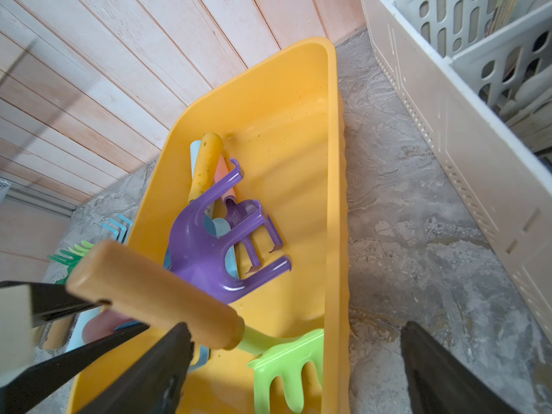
side shift to align with the handle at 146,298: Left by 7.1 cm.
the handle at 146,298 depth value: 10.7 cm.
gripper-frame vertical shift to the handle at 146,298: Up by 0.3 cm.
